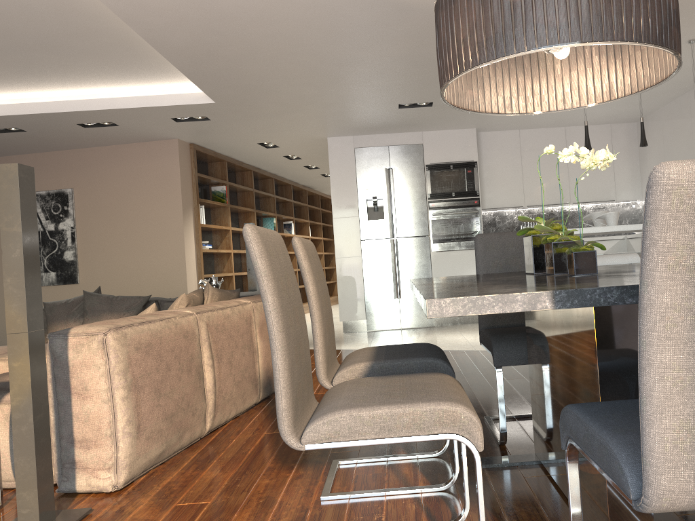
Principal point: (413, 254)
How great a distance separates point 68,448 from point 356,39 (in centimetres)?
324

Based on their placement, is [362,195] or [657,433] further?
[362,195]

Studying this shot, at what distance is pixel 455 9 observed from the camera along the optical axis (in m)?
1.86

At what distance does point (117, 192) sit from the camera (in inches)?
284

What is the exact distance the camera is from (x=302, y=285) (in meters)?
11.3

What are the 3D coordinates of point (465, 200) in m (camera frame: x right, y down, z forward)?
(0.67, -0.69, 7.65)

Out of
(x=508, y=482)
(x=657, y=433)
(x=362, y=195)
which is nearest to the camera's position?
(x=657, y=433)

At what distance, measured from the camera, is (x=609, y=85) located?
7.00 ft

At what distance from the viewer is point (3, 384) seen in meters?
2.61

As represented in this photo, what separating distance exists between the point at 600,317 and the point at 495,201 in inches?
252

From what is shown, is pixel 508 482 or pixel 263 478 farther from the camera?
pixel 263 478

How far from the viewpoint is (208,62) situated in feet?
15.2

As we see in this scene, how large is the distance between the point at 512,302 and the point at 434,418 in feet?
1.36

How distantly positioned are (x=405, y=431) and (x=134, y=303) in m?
3.71

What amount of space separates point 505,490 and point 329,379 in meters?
0.75

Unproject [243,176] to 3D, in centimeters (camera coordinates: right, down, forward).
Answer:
(-263, -122, 926)

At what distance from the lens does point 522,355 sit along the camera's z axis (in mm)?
2587

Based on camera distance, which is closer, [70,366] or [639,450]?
[639,450]

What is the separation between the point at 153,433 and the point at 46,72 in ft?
13.3

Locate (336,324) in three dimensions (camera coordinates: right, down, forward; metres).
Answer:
(-1.13, 1.03, 8.78)

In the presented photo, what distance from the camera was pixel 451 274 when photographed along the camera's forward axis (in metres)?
7.61

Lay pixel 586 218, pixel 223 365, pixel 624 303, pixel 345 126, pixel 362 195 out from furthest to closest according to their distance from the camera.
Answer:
pixel 362 195, pixel 345 126, pixel 586 218, pixel 223 365, pixel 624 303

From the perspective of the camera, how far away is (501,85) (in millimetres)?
2035
